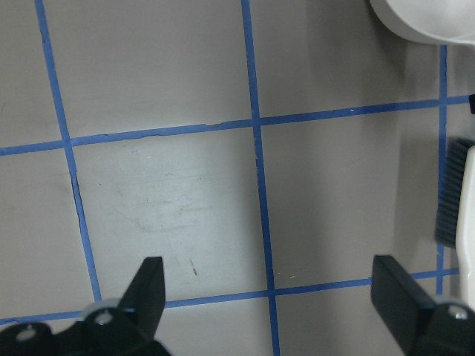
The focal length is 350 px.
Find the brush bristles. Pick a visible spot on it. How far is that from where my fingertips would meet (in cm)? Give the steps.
Where the fingertips would meet: pixel (268, 261), depth ≈ 15.9 cm
Brush bristles: pixel (448, 193), depth ≈ 46.4 cm
Ahead = object depth - fingertip depth = 46.4 - 15.9 = 30.5 cm
Right of the fingertips ≈ 26.3 cm
Down from the fingertips ≈ -1.7 cm
Straight-line distance = sqrt(ahead^2 + right^2 + down^2) = sqrt(30.5^2 + 26.3^2 + (-1.7)^2) = 40.3 cm
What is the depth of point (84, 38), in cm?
41.1
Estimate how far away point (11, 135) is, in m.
0.429
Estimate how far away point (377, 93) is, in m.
0.437
